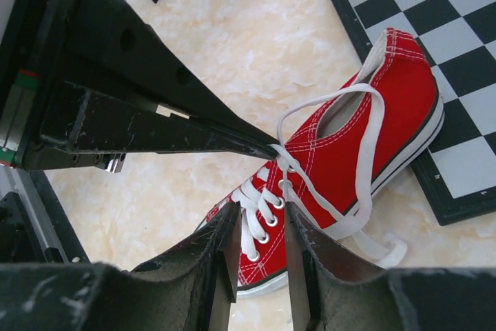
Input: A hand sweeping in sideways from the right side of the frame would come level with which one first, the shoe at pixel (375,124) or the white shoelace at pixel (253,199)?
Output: the shoe
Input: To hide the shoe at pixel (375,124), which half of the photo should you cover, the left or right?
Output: right
